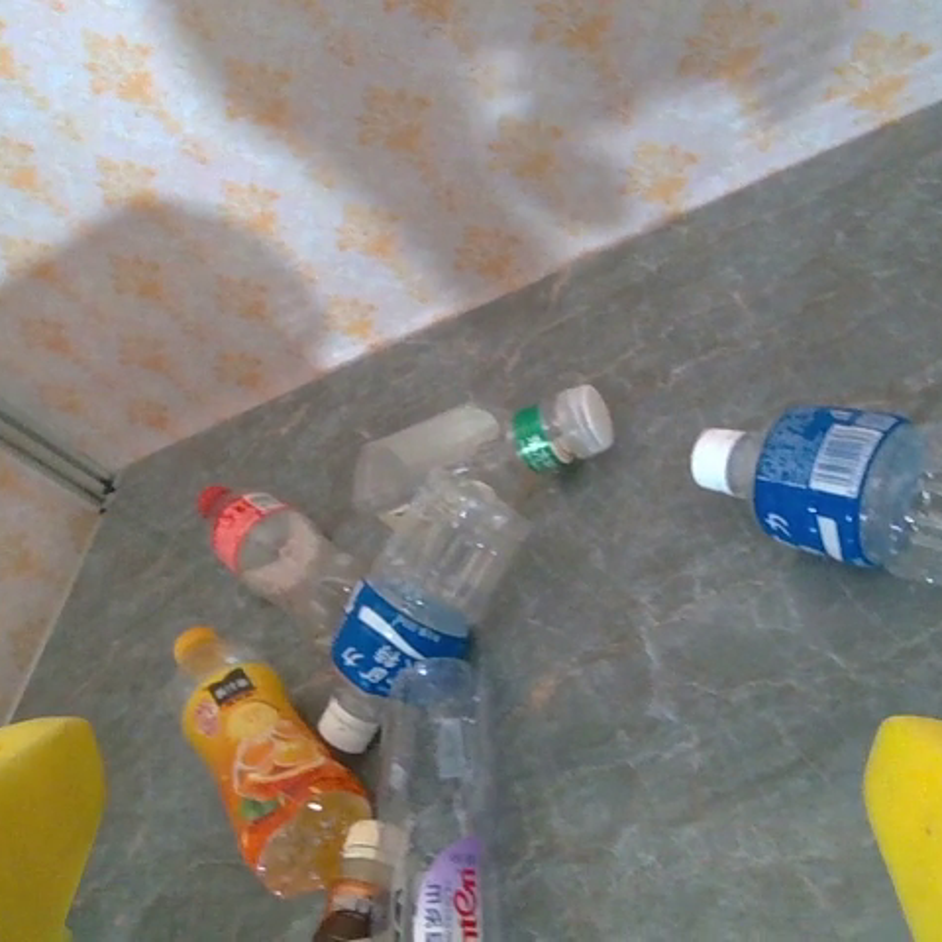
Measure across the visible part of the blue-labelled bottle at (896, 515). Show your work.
Physical span ~ 5.9 cm
Opposite edges: (887, 569), (912, 422)
Span in pixels = sqrt((912 - 887)**2 + (569 - 422)**2) = 149 px
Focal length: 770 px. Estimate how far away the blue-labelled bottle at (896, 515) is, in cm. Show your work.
Distance = focal length * physical span / span in pixels = 770 * 5.9 / 149 = 30.5 cm
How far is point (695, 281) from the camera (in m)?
0.509
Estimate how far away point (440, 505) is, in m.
0.403
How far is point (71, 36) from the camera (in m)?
0.508
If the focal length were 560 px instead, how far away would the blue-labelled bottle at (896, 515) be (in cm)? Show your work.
Distance = focal length * physical span / span in pixels = 560 * 5.9 / 149 = 22.2 cm
